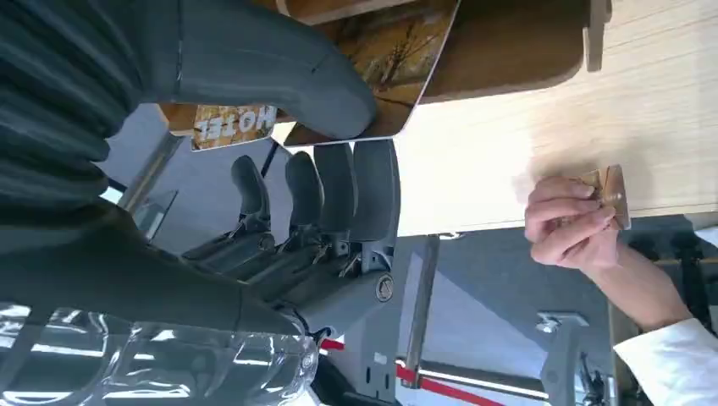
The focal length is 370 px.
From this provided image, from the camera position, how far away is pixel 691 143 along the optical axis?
0.920 ft

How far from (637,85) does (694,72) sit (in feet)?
0.09

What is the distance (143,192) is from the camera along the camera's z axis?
112.9 centimetres

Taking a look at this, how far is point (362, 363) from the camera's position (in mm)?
1149

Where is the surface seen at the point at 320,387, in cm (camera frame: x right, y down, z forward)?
(-11.4, 52.5, 105.0)

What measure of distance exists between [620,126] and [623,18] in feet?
0.33

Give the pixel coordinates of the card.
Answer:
(398, 63)

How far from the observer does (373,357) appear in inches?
46.79

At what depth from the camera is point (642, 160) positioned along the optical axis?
30.9cm

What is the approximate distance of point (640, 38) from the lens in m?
0.22

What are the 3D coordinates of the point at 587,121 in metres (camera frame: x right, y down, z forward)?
(0.178, -0.066, 0.285)

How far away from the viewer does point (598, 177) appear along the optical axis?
332 millimetres

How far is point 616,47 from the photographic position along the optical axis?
0.745 ft
